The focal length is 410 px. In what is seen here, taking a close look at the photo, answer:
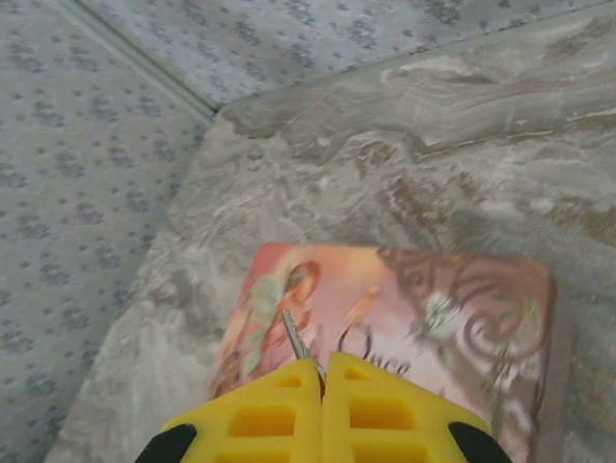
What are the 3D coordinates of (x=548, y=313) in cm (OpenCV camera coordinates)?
(12.2, 4.1, 20.3)

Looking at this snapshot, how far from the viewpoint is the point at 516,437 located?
0.617 feet

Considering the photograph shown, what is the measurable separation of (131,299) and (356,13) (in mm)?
556

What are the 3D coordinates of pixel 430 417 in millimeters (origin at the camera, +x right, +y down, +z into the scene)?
(20, 30, 65)

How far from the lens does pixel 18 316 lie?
662 mm

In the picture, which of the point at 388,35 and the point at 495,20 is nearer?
the point at 495,20

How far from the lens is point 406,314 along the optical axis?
25.3 centimetres

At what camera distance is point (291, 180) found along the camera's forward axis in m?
0.542

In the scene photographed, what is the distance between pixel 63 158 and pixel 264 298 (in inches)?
21.50

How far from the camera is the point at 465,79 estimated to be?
42.2 centimetres

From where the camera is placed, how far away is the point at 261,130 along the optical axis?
0.655 meters

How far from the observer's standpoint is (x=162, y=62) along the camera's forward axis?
765 mm

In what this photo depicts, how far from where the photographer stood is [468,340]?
0.728 ft

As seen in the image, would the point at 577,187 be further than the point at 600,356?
Yes

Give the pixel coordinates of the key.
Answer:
(294, 336)

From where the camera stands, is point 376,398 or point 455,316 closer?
point 376,398

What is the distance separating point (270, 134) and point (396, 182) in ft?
0.903

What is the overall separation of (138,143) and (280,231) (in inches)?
16.83
